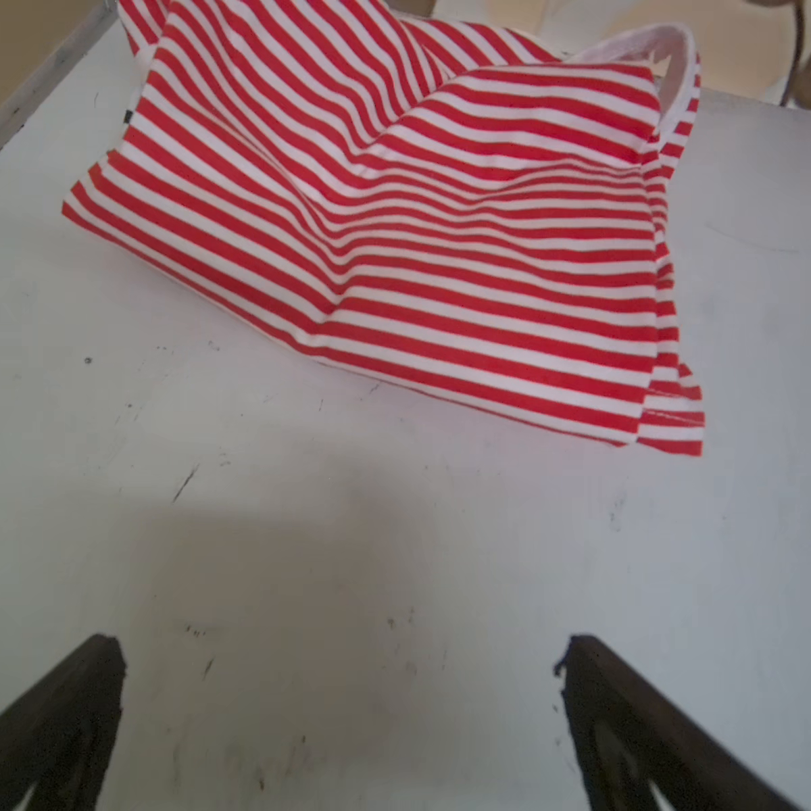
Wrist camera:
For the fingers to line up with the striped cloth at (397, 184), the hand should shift 26 millimetres to the right.
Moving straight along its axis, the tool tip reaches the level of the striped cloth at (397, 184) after 157 millimetres.
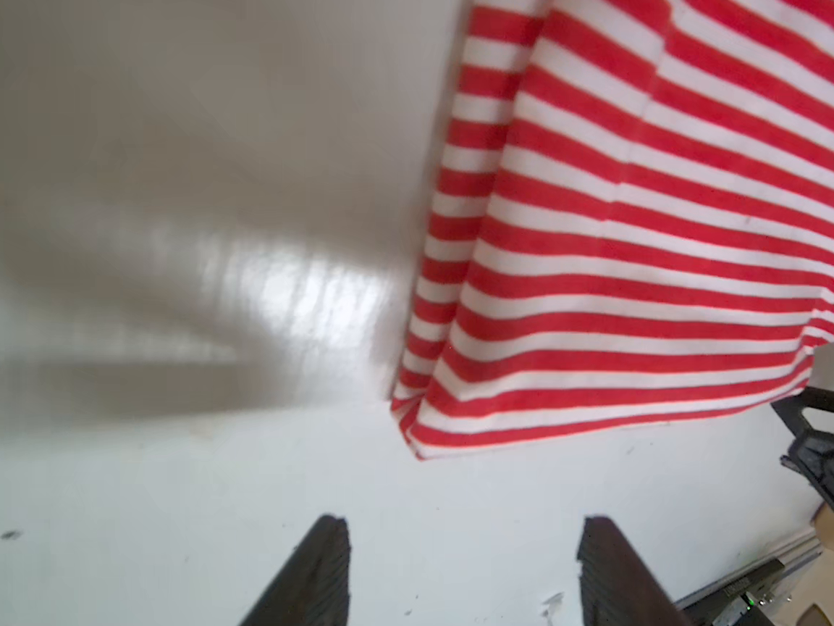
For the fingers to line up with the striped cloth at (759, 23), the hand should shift 68 millimetres to the right.
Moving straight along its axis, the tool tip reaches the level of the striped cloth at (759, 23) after 60 millimetres.
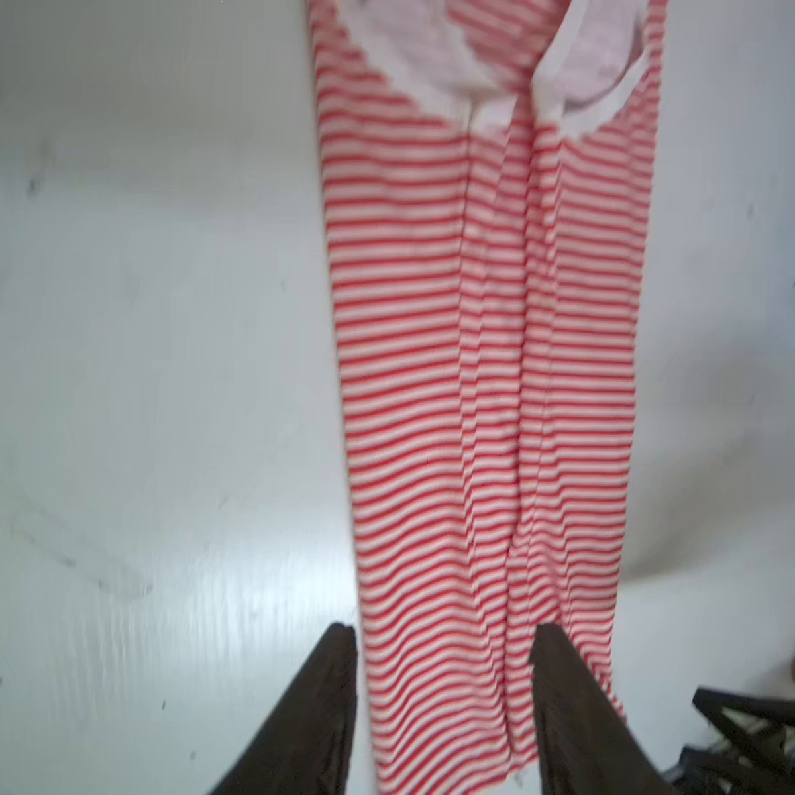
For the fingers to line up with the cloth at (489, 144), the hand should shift 30 millimetres to the right.
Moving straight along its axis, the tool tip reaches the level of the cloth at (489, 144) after 234 millimetres.
